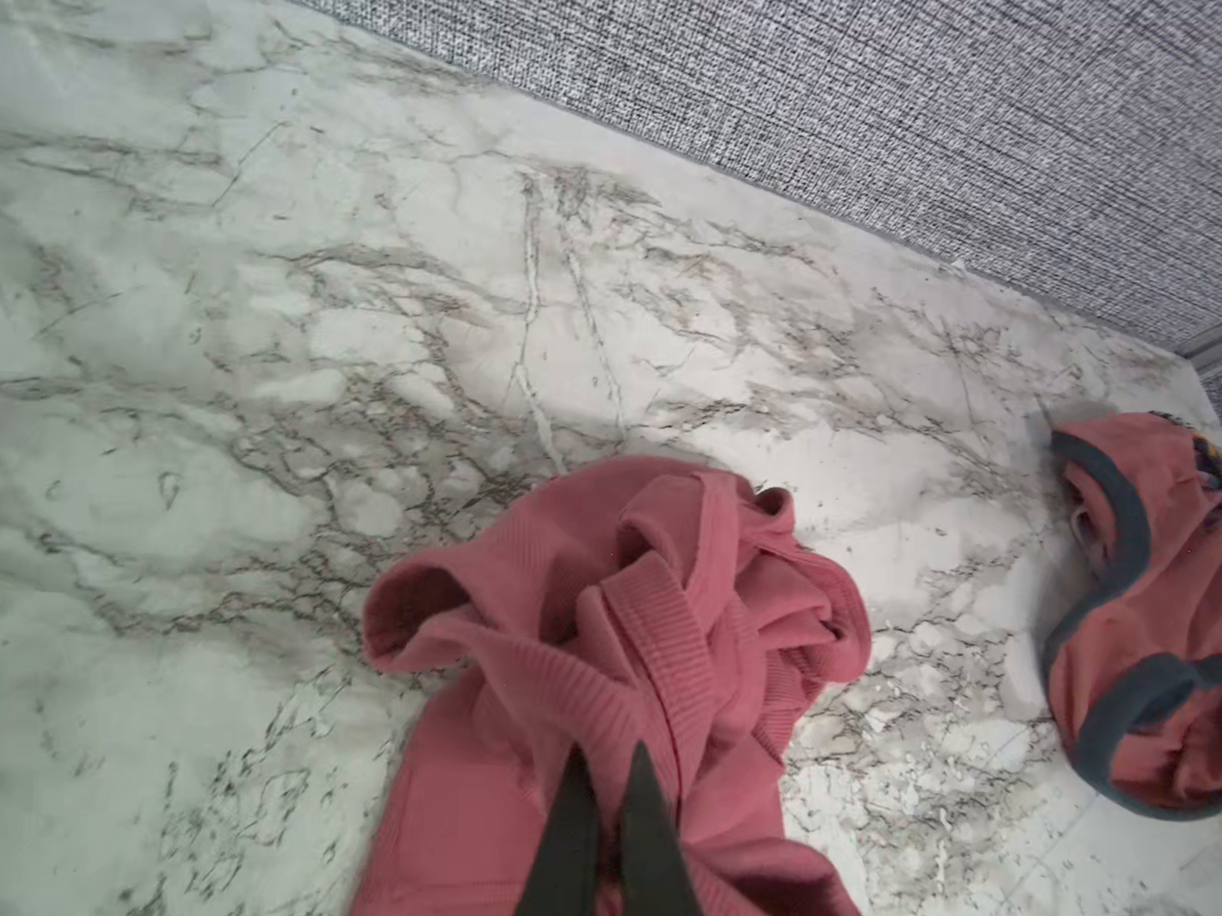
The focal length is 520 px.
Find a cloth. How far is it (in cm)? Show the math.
Location: (1185, 652)
Opposite edges: (1182, 427), (1182, 818)
Span in the image = 818 − 427 = 391 px
Physical span ≈ 27.6 cm
Depth = focal length × physical span ÷ span in the image = 520 × 27.6 ÷ 391 = 36.7 cm
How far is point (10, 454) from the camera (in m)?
0.211
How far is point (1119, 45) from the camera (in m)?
0.394
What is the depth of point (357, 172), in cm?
32.1
